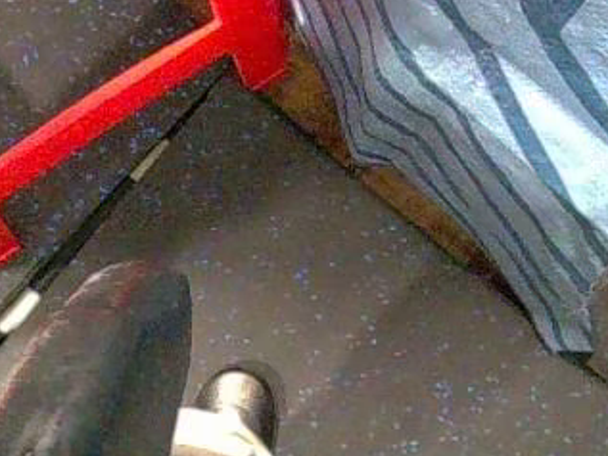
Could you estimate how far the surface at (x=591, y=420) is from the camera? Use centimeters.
63.0
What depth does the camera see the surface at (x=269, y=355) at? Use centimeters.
62.6
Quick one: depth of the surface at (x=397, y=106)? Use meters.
0.435
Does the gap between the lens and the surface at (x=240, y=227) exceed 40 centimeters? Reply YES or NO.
YES
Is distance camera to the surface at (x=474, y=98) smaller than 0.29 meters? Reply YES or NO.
NO
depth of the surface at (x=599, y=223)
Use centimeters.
38.6
